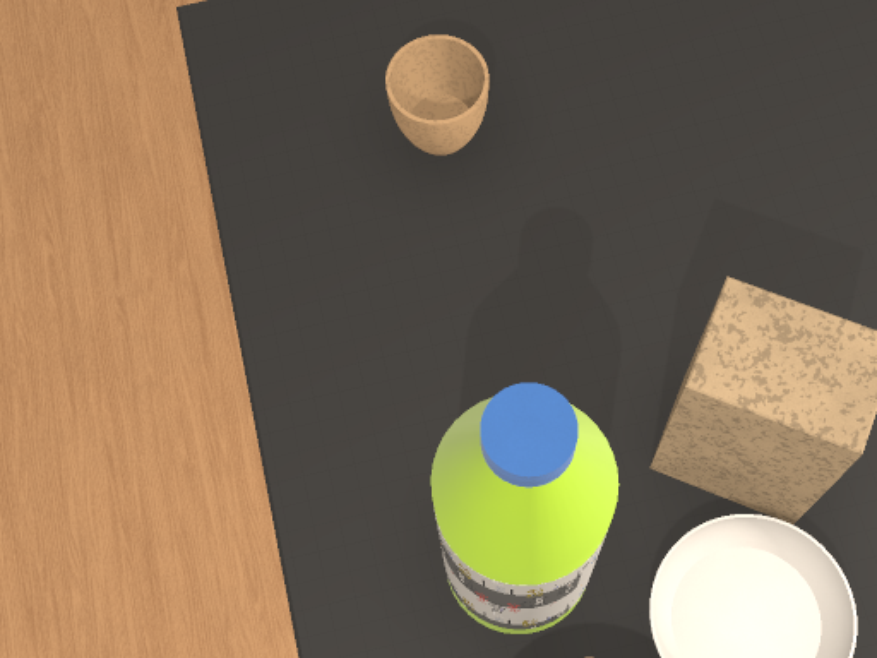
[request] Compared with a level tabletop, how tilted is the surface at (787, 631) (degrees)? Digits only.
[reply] 0
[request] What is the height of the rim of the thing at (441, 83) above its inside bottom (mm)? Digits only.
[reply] 42
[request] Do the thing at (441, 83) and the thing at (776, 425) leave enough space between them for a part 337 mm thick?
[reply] No.
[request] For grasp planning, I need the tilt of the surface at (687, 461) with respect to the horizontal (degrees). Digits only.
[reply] 90
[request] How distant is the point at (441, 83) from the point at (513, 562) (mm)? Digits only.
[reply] 309
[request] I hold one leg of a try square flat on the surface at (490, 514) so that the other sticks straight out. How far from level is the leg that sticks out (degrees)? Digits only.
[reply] 25
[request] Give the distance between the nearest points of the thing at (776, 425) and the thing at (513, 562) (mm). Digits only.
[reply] 43
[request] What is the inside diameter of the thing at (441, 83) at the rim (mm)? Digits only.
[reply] 46
